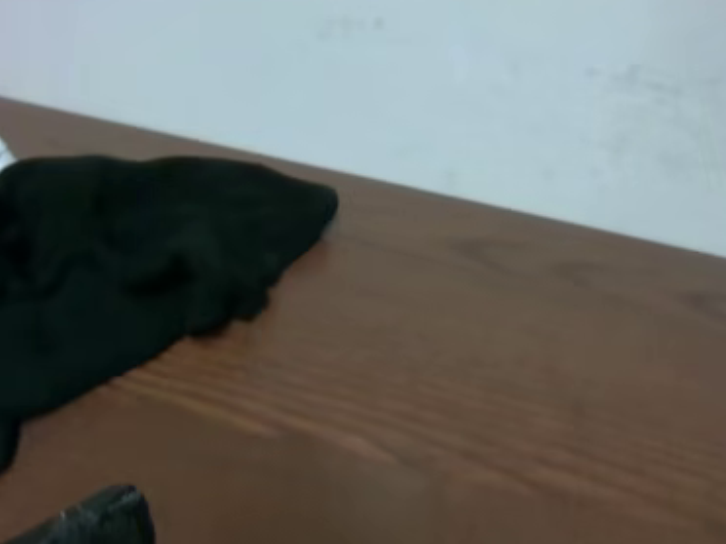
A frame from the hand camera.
* **required lateral move for the black garment at (22, 283):** left
* **forward reach from the jaw tips to the black garment at (22, 283):** 234 mm
